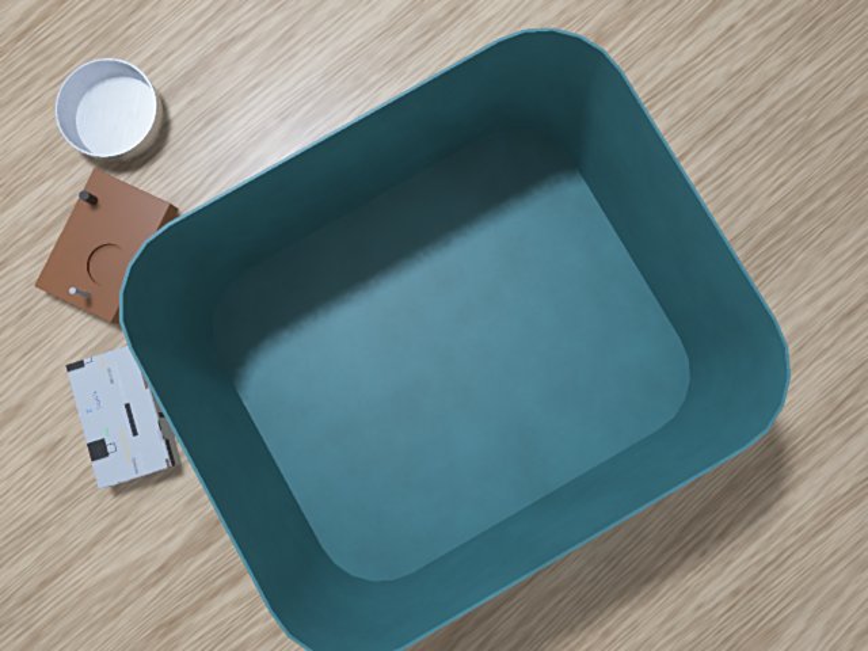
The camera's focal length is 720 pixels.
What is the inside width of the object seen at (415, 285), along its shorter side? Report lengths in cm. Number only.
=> 27.5
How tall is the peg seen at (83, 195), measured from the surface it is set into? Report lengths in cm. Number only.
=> 1.5
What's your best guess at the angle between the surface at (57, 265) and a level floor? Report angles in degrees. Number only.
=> 0
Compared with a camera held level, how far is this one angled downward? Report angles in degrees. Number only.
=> 85
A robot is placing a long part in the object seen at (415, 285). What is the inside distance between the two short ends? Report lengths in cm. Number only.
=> 32.8
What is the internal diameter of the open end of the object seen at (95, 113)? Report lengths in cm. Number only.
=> 7.8
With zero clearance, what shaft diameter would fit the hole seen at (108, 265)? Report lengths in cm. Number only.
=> 3.5
